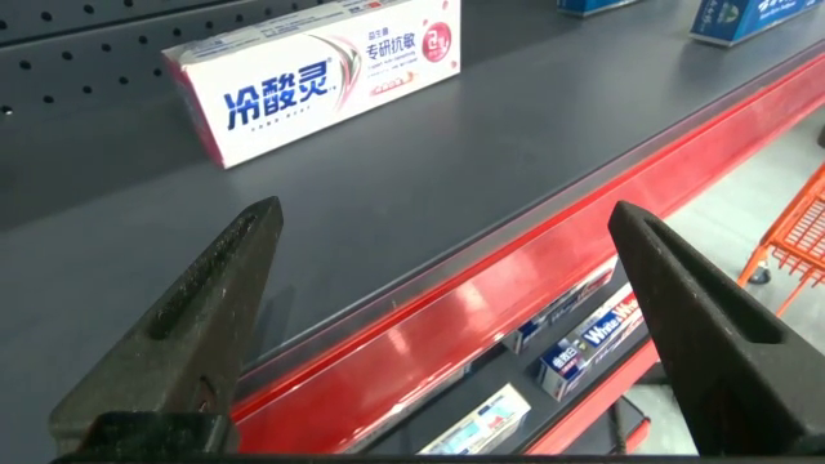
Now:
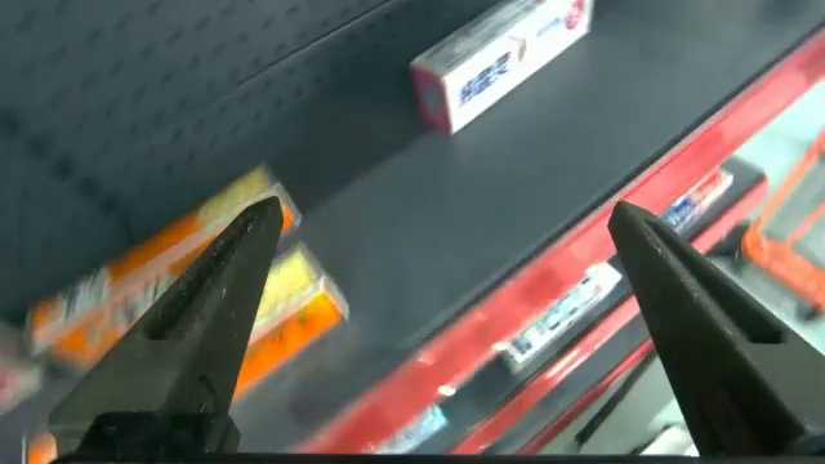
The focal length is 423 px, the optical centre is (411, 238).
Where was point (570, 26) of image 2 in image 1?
[431, 56]
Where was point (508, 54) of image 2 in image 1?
[324, 65]
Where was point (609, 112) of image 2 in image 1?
[457, 157]
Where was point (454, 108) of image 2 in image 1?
[219, 125]
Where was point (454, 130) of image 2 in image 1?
[228, 162]
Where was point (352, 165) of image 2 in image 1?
[59, 193]
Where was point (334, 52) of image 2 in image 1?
[123, 56]
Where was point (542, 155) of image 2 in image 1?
[336, 204]
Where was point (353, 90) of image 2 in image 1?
[136, 105]
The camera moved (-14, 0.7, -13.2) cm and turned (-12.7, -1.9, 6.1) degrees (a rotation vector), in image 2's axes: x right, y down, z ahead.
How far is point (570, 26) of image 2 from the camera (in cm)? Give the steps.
Match in image 1: (431, 56)
Lens distortion: small
With the camera's turn undone = (431, 56) rotated by (12.7, 1.9, -6.1) degrees = (421, -71)
Shift in x = 421 - 570 = -149 px
Pixels from centre = 421 - 411 = 10 px
Depth = (focal length * move right - pixels from centre * move ahead) / shift = (423 * (-14) - 10 * (-13.2)) / (-149) = (-5922 - (-132)) / (-149) = -5790 / (-149) = 38.9 cm
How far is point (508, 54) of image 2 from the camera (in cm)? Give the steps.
Match in image 1: (324, 65)
Lens distortion: small
With the camera's turn undone = (324, 65) rotated by (12.7, 1.9, -6.1) degrees = (303, -44)
Shift in x = 303 - 508 = -205 px
Pixels from centre = 303 - 411 = -108 px
Depth = (focal length * move right - pixels from centre * move ahead) / shift = (423 * (-14) - (-108) * (-13.2)) / (-205) = (-5922 - 1425.6) / (-205) = -7347.6 / (-205) = 35.8 cm
